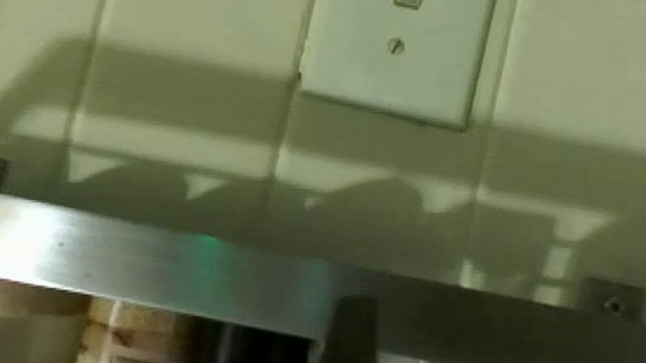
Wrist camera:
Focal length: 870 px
1. Find the distance between the spot at pixel (511,218) and the camera.
355mm.
2. Find the distance between the spot at pixel (333,343) and the camera.
137mm.
3. Find the distance between the spot at pixel (617,275) and the camera.
346mm.
4. Find the distance between the spot at pixel (93,131) and the camera.
381mm.
5. Find the distance between the spot at pixel (74,117) and the camera.
383mm.
6. Find the distance between the spot at pixel (577,276) and the camera.
348mm.
7. Estimate how far from the lens the spot at pixel (553,91) is.
363mm.
